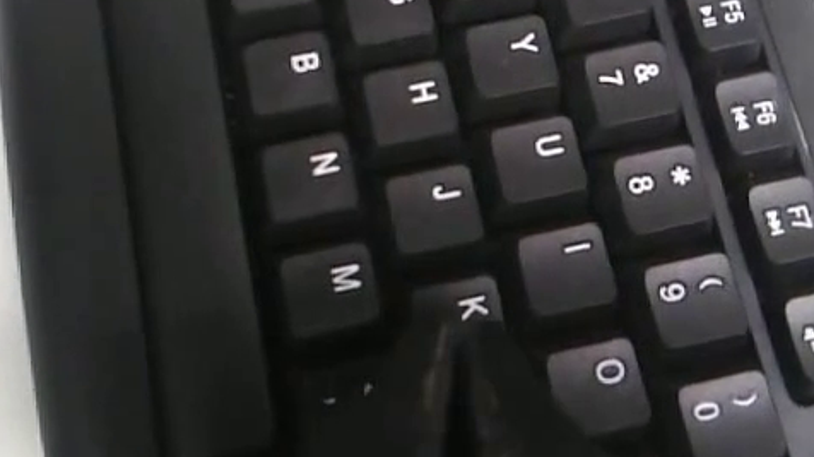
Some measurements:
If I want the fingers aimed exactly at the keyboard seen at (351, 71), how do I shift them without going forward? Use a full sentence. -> To point right at the keyboard, I need to shift 1.8cm to the left and 4.2cm up.
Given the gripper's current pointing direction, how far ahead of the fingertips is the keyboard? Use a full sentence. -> The remaining forward travel before the fingers are even with the keyboard is 4.4cm.
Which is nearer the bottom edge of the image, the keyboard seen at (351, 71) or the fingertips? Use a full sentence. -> The fingertips are closer to the bottom edge than the keyboard seen at (351, 71).
